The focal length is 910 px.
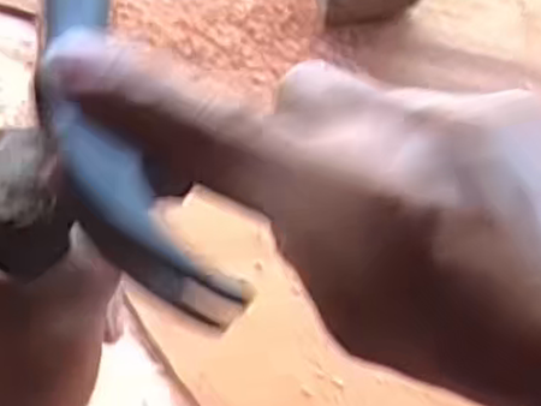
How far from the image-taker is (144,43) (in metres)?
0.533

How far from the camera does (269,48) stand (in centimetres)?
53.7

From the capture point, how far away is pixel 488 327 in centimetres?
25.1

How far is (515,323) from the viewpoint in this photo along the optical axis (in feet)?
0.822

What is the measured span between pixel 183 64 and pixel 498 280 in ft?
1.047

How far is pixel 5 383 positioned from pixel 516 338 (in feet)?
0.569

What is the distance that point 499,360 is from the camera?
0.254 metres

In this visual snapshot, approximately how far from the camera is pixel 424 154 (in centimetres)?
24.7

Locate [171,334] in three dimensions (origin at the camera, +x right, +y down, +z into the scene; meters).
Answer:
(-0.052, 0.069, 0.471)

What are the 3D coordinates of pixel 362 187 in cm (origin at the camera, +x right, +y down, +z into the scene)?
(2.4, -0.4, 24.0)

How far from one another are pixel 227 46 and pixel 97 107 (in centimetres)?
30.4

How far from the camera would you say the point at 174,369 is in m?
0.463

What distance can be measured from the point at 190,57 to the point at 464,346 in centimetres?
32.0

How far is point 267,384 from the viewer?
18.26 inches

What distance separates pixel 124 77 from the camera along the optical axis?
240 millimetres

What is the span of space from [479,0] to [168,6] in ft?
0.599

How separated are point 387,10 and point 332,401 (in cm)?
23.1

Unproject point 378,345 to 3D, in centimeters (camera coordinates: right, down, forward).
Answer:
(3.1, 4.2, 26.9)
